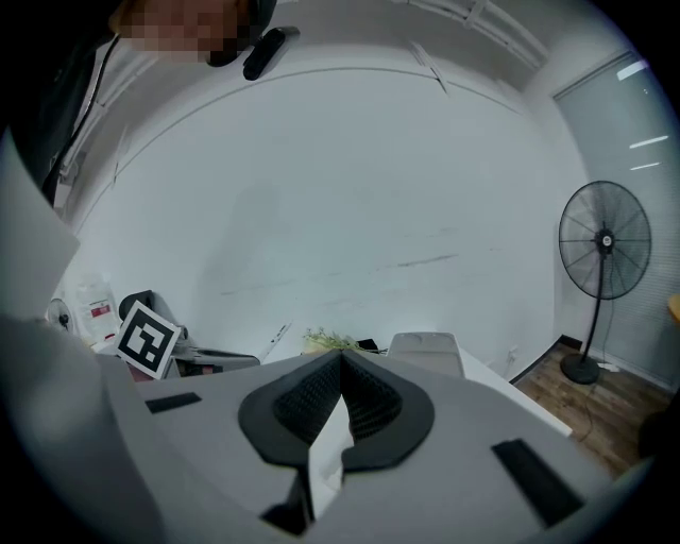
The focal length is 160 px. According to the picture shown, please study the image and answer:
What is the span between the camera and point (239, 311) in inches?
23.57

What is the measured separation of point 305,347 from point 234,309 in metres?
0.35

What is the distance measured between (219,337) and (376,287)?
29.12 inches

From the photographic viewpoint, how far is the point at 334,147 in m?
0.56

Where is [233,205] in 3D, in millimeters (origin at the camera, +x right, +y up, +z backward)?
(-451, 273, -566)

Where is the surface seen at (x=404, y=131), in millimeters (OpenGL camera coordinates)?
(283, 634, -562)

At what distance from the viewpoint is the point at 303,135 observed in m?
0.55

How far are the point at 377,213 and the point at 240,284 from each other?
617mm

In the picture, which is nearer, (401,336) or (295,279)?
(401,336)

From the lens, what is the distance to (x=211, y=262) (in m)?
0.58

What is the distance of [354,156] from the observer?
569 millimetres

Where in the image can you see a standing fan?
(604, 255)

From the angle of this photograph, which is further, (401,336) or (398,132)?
(398,132)

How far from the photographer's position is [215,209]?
0.56 metres

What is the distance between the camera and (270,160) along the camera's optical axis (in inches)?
21.97

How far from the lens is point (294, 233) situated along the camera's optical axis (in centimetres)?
58.6

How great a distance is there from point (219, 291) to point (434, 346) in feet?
2.71

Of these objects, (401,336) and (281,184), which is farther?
(281,184)
